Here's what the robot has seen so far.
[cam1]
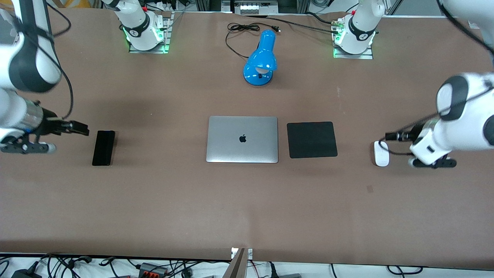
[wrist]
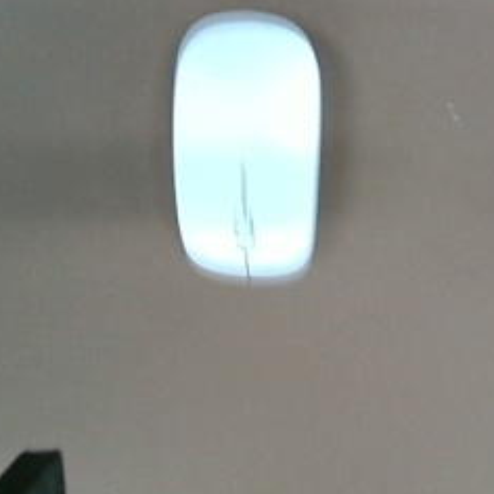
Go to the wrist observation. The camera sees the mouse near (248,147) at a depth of 32.8 centimeters.
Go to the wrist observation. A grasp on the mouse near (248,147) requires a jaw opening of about 6.0 centimeters.
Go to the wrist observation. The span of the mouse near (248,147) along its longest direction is 11.5 centimeters.
